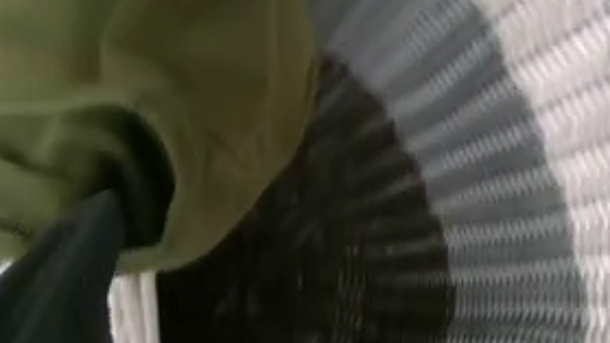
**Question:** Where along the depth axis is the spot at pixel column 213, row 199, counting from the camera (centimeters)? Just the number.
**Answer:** 17

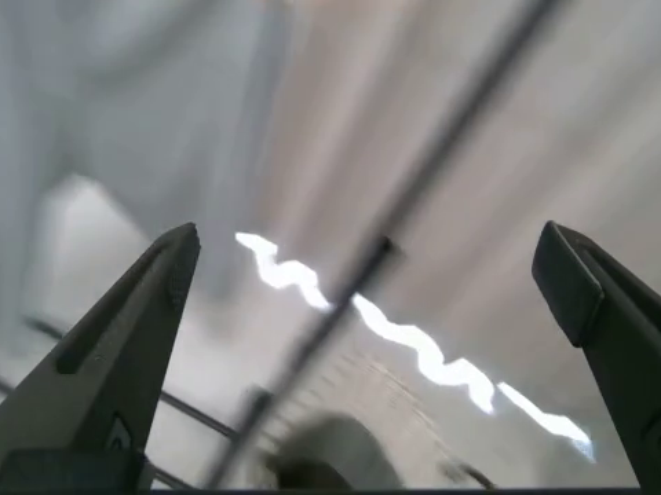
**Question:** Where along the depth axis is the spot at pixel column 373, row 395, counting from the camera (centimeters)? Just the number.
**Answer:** 79

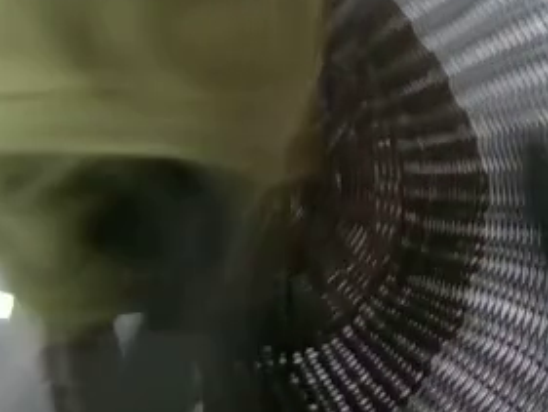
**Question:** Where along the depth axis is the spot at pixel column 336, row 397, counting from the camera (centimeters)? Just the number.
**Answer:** 61

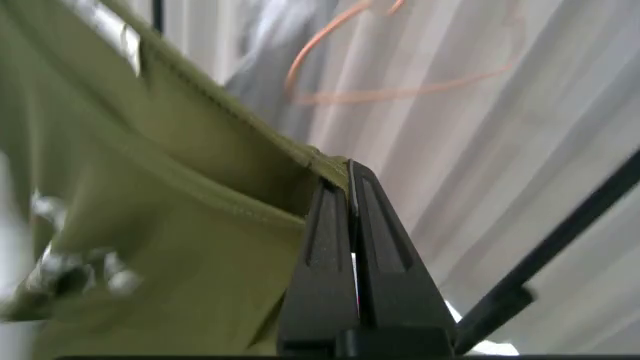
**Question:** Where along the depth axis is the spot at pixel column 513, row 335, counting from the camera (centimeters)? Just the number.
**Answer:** 111

